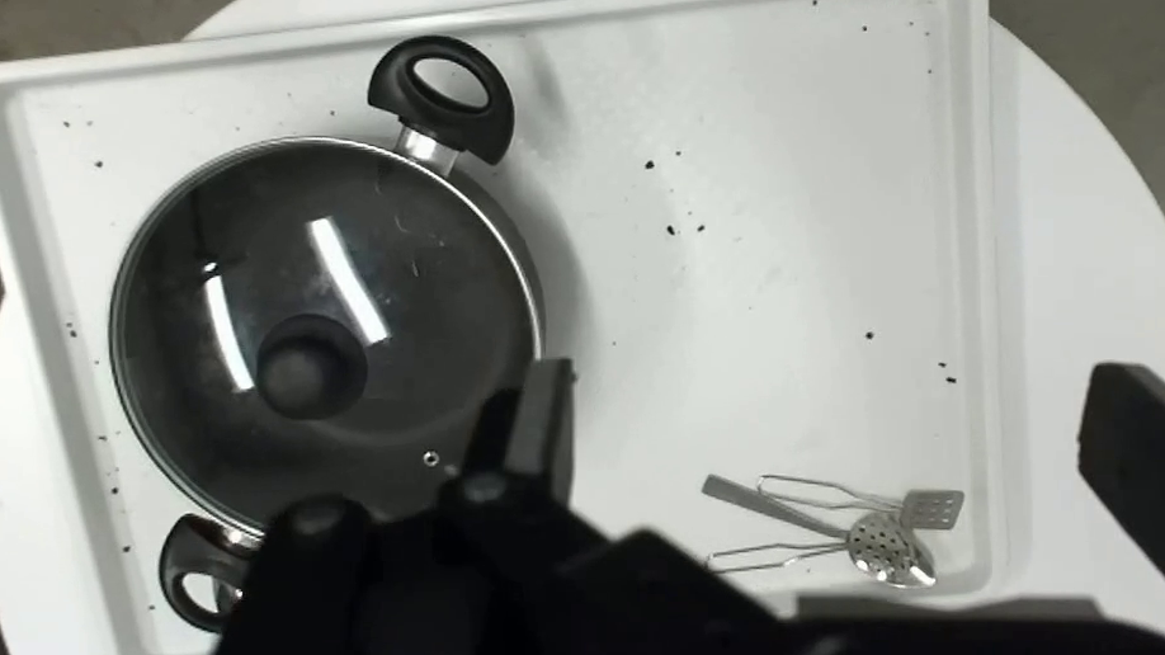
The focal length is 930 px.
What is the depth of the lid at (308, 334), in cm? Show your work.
Physical size ≈ 25.3 cm
Edge pixels: (115, 383), (522, 281)
Size in pixels = √((522 - 115)² + (383 - 281)²) = 420 px
Depth = focal length · physical size / size in pixels = 930 · 25.3 / 420 = 56.0 cm
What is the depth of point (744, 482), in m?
0.653
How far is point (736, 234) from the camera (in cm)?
61.6
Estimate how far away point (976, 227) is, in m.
0.603
